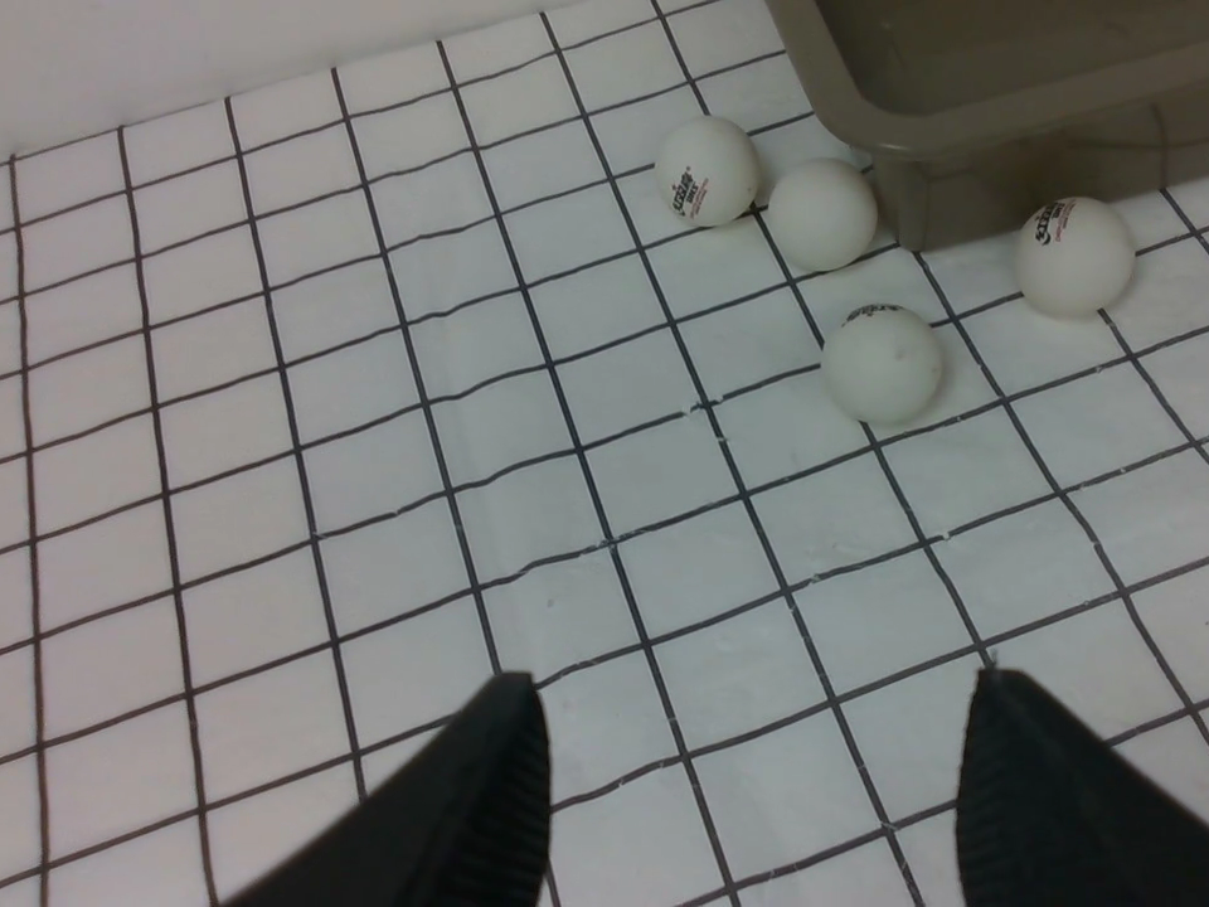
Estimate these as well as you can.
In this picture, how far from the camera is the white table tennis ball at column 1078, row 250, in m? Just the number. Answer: 0.381
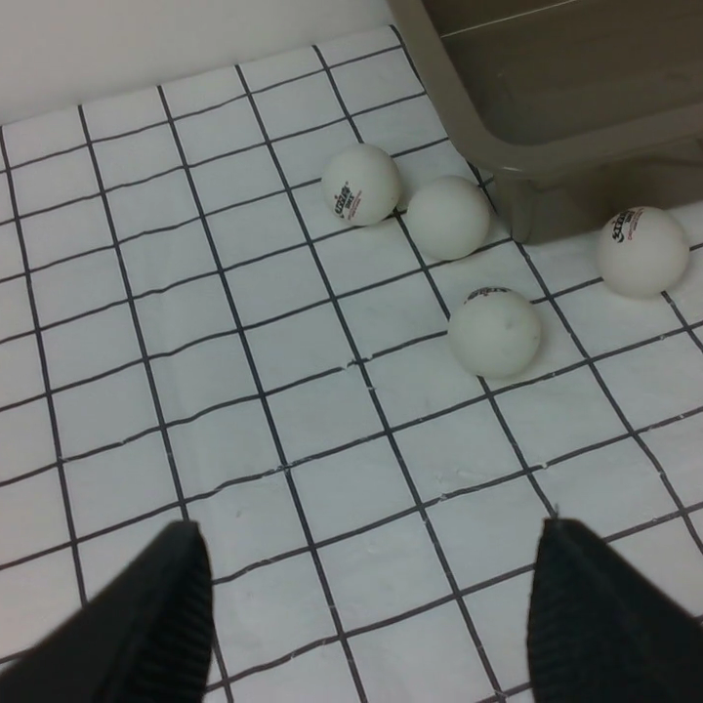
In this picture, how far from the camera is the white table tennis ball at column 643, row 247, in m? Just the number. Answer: 0.386
